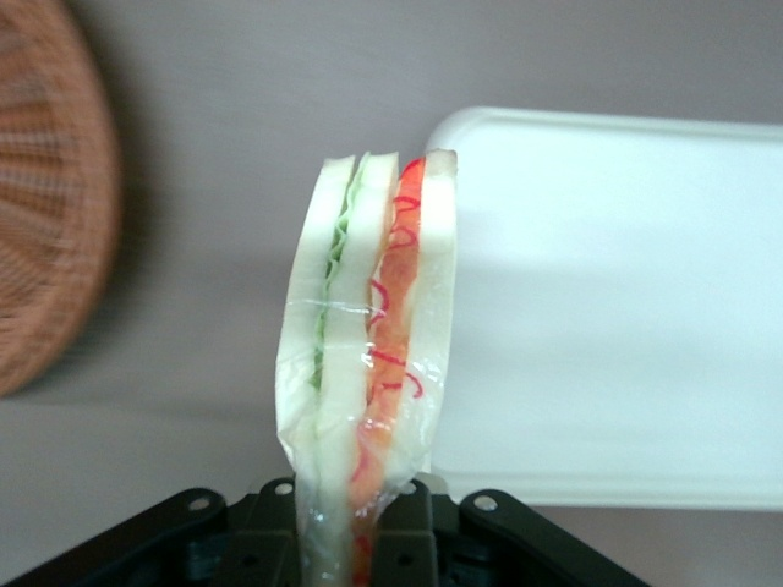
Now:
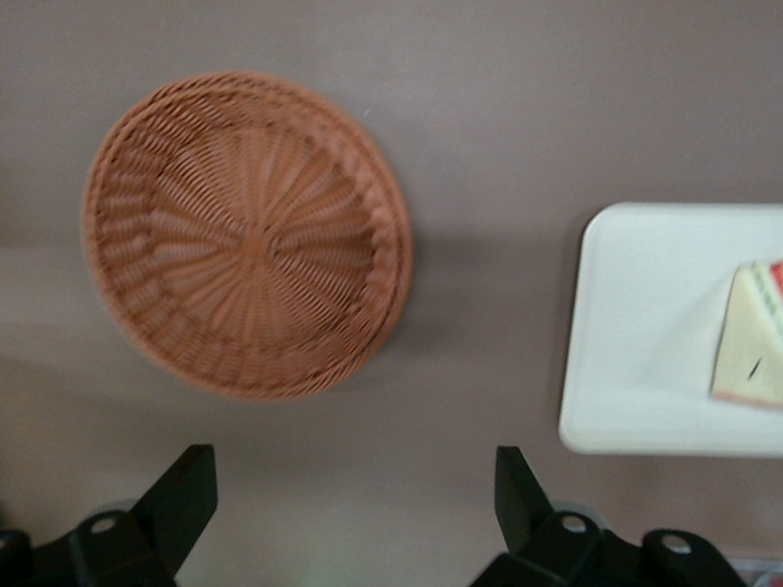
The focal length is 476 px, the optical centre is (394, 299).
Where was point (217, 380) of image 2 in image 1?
out of view
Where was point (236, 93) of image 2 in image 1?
out of view
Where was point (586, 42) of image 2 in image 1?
out of view
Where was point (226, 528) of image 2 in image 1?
out of view
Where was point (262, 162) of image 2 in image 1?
out of view
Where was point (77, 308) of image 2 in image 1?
out of view
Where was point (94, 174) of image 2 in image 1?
out of view
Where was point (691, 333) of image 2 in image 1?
[606, 329]
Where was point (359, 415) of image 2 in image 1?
[104, 447]
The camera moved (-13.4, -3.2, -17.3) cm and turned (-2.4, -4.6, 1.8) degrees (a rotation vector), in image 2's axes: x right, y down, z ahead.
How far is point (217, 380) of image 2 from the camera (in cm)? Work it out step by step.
In image 1: out of view, so can't triangulate
Estimated depth ≈ 46.1 cm
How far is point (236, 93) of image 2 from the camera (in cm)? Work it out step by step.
In image 1: out of view, so can't triangulate
Estimated depth ≈ 37.9 cm
